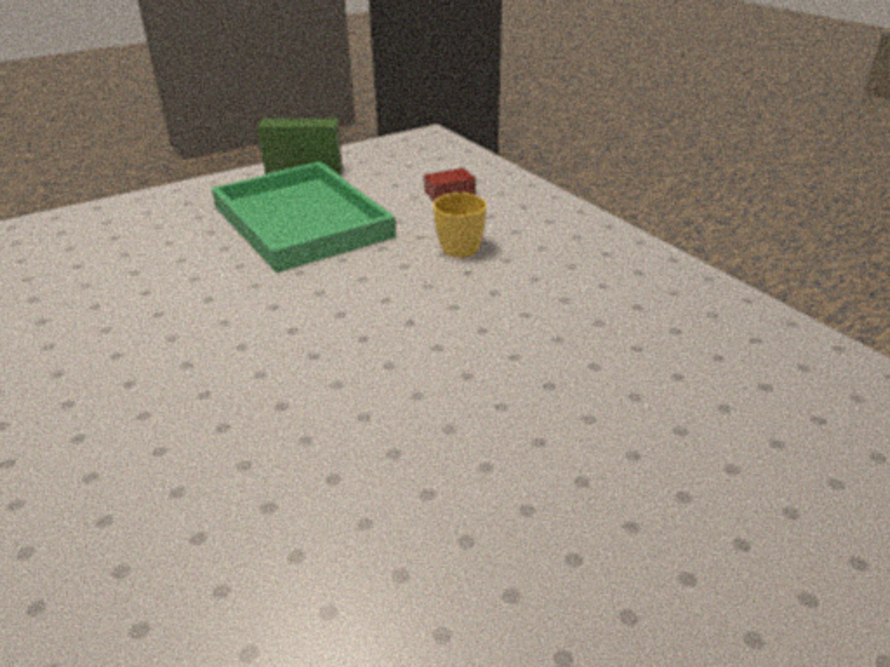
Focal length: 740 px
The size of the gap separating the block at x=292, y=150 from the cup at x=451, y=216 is 0.21m.
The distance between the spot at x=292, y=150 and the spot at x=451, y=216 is 0.28m.
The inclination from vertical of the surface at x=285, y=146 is 0°.
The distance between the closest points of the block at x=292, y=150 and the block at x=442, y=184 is 0.11m.
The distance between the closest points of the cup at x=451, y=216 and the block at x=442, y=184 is 0.09m.
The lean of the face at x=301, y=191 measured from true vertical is 88°.
